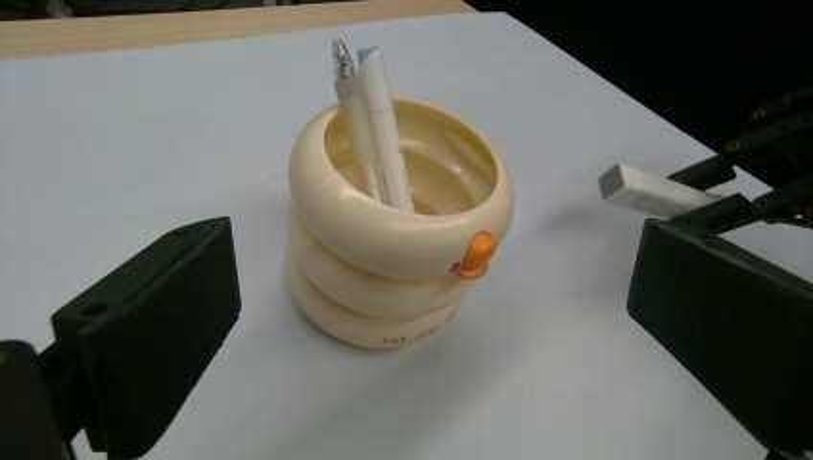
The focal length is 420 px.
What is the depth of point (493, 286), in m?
0.271
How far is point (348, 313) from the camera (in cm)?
19.7
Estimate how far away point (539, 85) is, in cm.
47.9
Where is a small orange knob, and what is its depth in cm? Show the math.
Location: (472, 267)
Edges: (464, 276), (490, 238)
Size in pixels = sqrt((490 - 464)**2 + (276 - 238)**2) = 46 px
True size ~ 1.9 cm
Distance from the camera = focal length * true size / size in pixels = 420 * 1.9 / 46 = 17.3 cm
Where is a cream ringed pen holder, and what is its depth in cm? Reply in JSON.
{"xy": [384, 263], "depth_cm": 16.0}
